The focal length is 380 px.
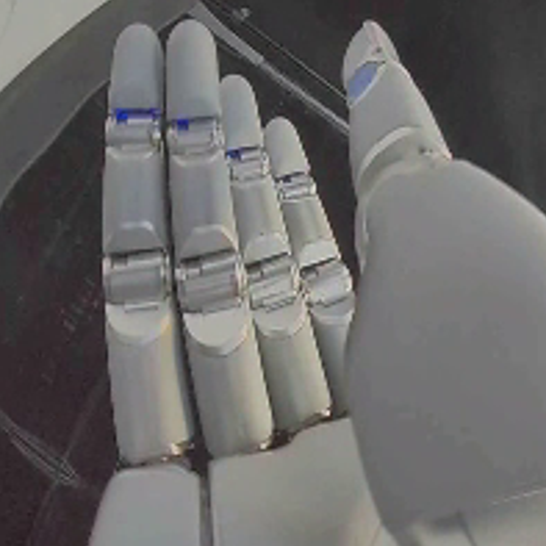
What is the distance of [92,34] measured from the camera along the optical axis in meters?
0.26

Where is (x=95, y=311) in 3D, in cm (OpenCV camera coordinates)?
(-36.8, 7.1, 76.8)

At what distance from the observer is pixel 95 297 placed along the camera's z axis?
2.524ft

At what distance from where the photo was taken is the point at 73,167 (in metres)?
0.79

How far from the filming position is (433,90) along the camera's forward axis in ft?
3.01

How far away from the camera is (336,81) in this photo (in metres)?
0.96

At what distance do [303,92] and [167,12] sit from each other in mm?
676

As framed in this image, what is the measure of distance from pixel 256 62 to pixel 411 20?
43.2 centimetres

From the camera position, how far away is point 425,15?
83.3cm

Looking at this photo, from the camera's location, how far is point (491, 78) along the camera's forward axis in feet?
2.84

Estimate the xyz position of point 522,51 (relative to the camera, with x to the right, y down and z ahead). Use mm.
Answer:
(679, -497, 803)

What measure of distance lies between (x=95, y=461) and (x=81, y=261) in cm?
31.1

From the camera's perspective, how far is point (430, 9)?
821mm

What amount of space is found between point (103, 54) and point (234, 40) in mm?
747

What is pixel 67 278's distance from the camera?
73.4 cm

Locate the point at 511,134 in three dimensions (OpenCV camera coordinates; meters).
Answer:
(0.699, -0.324, 0.923)
